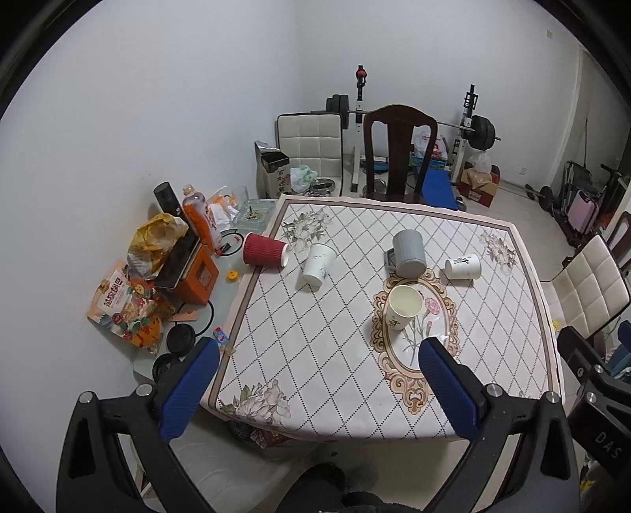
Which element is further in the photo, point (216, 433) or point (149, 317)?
point (216, 433)

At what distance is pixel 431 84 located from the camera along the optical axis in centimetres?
149.8

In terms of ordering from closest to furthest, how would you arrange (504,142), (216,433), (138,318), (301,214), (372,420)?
(372,420)
(138,318)
(216,433)
(301,214)
(504,142)

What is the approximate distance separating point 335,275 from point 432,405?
38.6 cm

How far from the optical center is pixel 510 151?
1.766 m

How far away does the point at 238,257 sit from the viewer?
678mm

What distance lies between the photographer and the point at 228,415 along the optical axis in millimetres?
416

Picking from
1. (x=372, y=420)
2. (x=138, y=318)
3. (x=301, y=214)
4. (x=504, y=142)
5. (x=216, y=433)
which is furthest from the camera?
(x=504, y=142)

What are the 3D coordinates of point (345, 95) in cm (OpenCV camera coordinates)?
(23.7, -142.4, 163.7)

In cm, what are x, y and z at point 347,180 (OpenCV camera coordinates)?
(29.0, -81.8, 216.9)

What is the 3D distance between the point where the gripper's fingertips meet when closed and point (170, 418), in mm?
88

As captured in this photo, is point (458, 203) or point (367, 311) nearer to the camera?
point (367, 311)

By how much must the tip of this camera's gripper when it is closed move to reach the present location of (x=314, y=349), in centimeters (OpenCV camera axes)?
(-0.5, 13.8, 36.3)

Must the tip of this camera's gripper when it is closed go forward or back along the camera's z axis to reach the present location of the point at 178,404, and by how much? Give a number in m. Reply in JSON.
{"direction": "back", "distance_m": 0.062}

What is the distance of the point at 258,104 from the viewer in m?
1.009

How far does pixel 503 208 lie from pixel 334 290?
2.329m

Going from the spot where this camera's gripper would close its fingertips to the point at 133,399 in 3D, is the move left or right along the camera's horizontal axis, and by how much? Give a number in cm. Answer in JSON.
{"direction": "left", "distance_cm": 6.4}

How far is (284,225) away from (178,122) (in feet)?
1.602

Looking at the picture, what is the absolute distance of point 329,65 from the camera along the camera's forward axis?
1532 mm

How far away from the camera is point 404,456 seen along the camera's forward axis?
2.614ft

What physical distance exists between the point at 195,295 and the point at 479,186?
234.5 centimetres

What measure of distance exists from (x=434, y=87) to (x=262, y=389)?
2.421 metres

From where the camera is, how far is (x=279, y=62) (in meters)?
1.076

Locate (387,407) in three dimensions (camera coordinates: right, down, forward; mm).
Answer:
(139, 272, 403)

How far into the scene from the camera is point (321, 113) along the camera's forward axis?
1.222 meters

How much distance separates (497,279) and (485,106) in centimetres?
211.3

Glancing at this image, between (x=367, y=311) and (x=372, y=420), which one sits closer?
(x=372, y=420)
